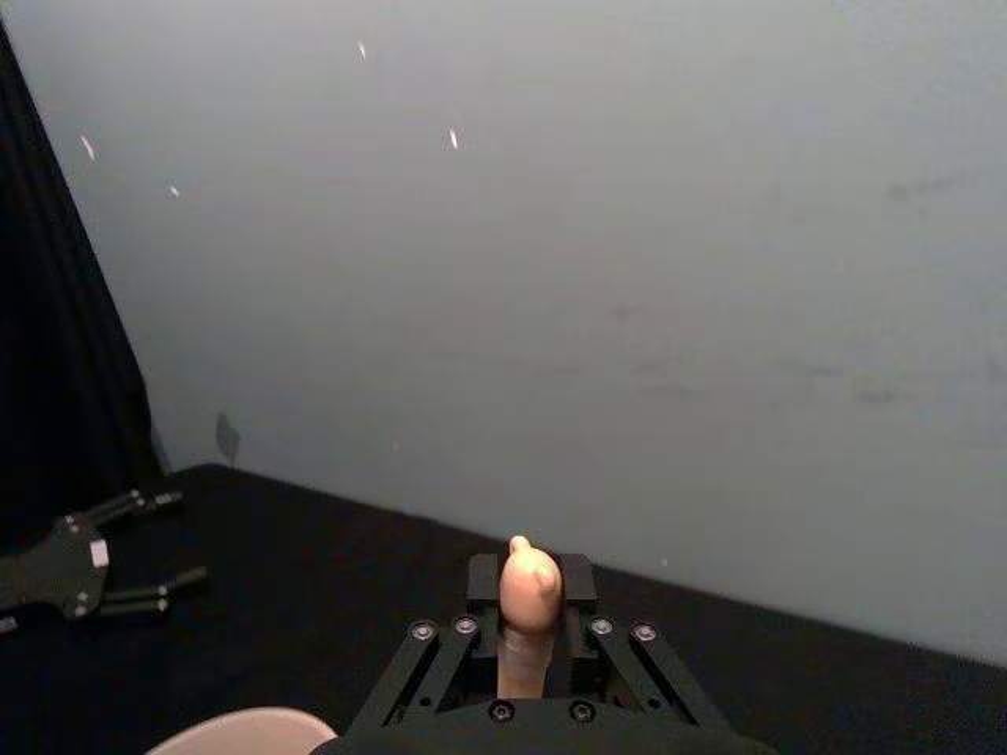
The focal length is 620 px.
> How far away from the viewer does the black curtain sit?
The z-distance from the camera to the black curtain is 91.9 cm.
